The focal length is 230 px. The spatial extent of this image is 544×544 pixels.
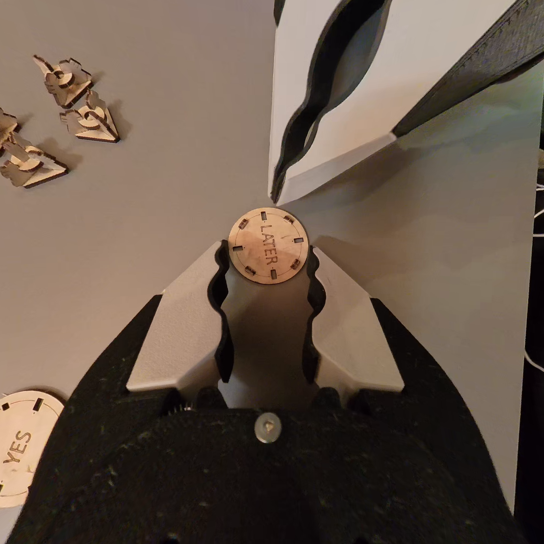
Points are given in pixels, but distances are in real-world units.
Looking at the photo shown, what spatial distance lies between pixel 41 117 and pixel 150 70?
0.278 ft

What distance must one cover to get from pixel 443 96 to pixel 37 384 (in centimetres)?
22.0

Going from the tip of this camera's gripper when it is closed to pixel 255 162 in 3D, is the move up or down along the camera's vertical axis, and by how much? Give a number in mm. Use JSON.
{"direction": "up", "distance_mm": 65}

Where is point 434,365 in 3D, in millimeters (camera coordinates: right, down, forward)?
(48, 28, 68)

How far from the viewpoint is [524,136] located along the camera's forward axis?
186mm

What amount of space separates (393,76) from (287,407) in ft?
0.507

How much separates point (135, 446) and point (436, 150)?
242 mm

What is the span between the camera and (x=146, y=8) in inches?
7.40

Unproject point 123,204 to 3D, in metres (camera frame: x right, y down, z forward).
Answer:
(-0.099, -0.045, 0.153)

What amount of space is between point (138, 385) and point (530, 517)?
0.228m

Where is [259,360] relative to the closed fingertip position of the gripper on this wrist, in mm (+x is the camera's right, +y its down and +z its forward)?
(-7, 68, -15)

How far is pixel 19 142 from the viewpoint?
14.2cm

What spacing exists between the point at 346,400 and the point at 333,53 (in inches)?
4.54

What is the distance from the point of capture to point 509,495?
0.131 m

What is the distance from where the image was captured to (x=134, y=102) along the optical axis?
169 millimetres

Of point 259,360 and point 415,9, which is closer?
point 415,9

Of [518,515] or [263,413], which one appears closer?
[263,413]

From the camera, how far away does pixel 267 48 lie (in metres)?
0.188

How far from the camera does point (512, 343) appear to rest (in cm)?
15.0

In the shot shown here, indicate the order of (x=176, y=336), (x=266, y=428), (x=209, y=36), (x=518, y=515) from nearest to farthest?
(x=266, y=428) < (x=176, y=336) < (x=518, y=515) < (x=209, y=36)

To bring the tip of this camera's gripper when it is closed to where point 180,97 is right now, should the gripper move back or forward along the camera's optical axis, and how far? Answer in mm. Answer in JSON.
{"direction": "forward", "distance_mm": 20}

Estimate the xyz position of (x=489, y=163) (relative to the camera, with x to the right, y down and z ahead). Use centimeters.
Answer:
(17.0, -8.5, 17.8)

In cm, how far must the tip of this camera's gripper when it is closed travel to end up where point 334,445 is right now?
11.7

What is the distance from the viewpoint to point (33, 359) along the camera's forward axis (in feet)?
0.426

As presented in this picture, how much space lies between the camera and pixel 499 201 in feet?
0.564

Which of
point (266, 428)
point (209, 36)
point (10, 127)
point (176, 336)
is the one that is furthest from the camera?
point (209, 36)

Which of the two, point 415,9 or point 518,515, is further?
point 518,515
